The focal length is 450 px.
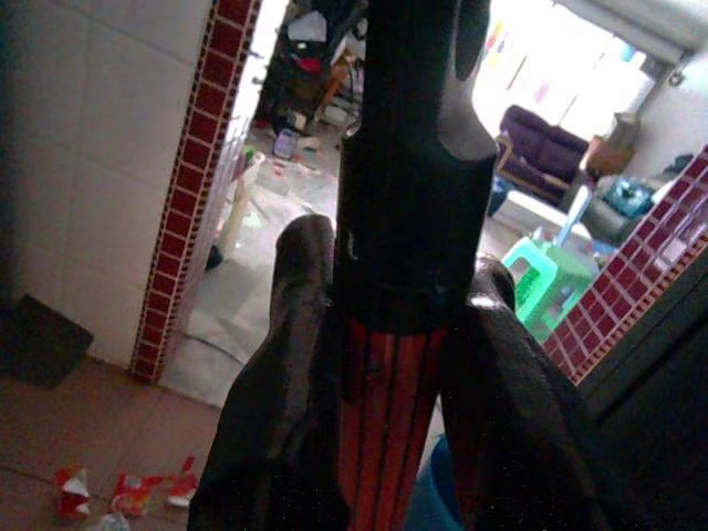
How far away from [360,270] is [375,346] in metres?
0.014

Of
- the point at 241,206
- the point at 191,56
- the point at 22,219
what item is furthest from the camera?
the point at 241,206

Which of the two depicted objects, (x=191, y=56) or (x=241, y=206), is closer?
(x=191, y=56)

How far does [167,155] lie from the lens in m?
0.796

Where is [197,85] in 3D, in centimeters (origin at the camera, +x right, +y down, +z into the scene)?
(-25.9, -28.8, 72.7)

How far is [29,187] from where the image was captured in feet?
2.852

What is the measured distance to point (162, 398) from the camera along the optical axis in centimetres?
104.2

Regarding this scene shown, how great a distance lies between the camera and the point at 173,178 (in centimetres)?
81.1

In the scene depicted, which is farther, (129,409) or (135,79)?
(129,409)

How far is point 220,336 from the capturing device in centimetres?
128.1

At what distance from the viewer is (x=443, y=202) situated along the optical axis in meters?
0.066

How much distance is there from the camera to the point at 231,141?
0.830 m

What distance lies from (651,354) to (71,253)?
1.206m

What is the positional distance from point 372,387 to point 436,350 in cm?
1.4

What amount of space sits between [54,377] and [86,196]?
41.1cm

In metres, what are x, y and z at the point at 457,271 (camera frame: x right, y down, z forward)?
(0.017, 0.001, 0.075)

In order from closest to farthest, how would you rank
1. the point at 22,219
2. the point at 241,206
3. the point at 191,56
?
1. the point at 191,56
2. the point at 22,219
3. the point at 241,206

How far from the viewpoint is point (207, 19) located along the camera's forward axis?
0.679 meters

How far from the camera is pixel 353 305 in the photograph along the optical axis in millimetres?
79

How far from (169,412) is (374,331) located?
108.8cm

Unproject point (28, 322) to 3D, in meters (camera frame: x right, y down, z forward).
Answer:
(-0.718, 0.127, 0.979)

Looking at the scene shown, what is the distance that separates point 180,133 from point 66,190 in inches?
11.18

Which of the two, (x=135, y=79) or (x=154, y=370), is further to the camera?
(x=154, y=370)
